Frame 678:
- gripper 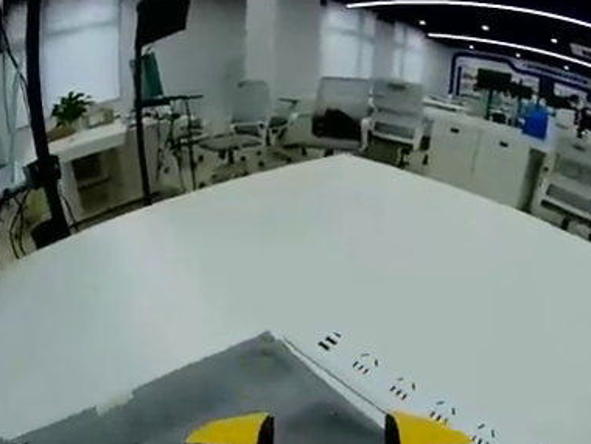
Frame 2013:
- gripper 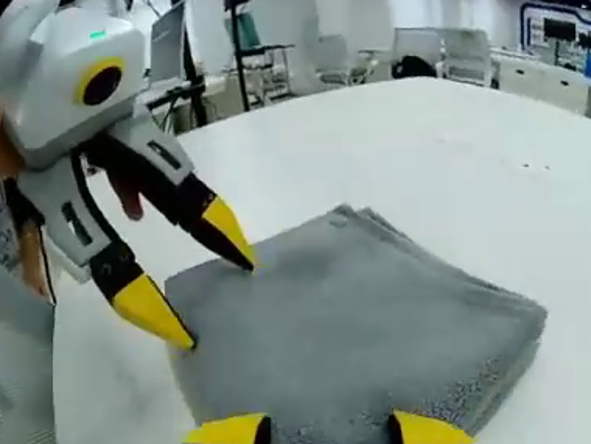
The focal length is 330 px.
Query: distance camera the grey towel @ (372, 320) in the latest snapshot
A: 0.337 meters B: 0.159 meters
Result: B
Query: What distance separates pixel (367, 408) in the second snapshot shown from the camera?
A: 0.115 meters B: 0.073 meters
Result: A
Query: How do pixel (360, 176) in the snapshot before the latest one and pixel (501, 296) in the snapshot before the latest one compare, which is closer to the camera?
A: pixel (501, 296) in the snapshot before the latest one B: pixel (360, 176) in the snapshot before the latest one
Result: A
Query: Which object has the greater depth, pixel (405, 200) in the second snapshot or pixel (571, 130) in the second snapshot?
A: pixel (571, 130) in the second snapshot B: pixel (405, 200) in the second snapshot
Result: A
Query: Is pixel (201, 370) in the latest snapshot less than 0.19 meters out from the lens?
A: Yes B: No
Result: A
